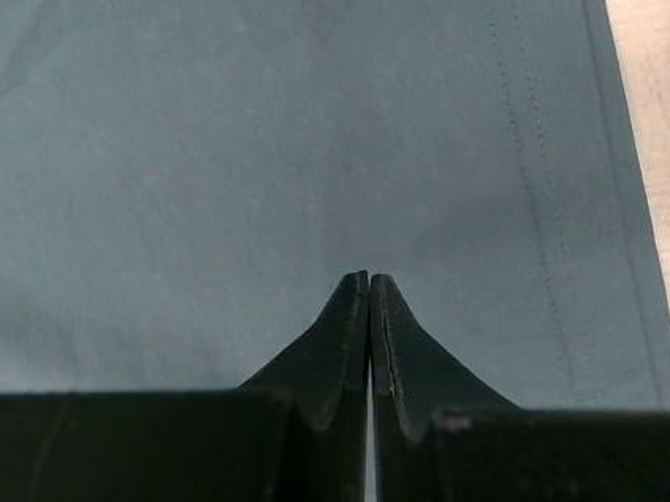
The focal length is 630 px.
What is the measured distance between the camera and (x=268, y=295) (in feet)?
0.644

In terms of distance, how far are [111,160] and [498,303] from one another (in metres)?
0.122

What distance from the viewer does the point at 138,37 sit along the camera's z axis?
17.0 centimetres

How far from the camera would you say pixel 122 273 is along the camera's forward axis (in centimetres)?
20.1

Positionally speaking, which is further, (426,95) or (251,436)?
(426,95)

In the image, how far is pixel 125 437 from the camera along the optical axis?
34mm

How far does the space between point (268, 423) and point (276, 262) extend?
157mm

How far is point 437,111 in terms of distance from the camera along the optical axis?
16.7cm

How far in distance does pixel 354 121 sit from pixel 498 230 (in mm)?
52

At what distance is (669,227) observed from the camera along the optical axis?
169mm

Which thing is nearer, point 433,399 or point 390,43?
point 433,399

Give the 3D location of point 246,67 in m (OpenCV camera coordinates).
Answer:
(-0.024, -0.050, 0.169)

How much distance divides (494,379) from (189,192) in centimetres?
11.0

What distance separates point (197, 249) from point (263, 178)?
3.2cm

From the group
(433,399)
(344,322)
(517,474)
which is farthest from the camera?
(344,322)

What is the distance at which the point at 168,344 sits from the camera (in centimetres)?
20.9

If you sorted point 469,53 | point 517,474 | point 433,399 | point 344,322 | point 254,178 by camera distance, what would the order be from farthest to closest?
point 254,178
point 469,53
point 344,322
point 433,399
point 517,474

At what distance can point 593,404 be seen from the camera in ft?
0.640

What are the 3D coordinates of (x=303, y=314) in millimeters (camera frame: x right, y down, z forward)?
(-10, 20, 197)

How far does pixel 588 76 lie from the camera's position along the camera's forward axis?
0.157 metres

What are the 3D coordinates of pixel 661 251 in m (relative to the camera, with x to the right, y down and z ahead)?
(0.093, 0.000, 0.173)

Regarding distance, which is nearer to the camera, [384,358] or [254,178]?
[384,358]

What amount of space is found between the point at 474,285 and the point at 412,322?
3.08 inches
